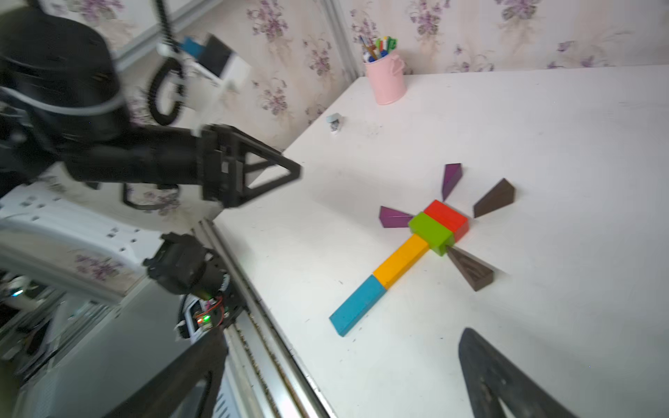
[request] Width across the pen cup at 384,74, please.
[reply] About 0.087 m.
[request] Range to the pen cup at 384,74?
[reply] Roughly 0.624 m.
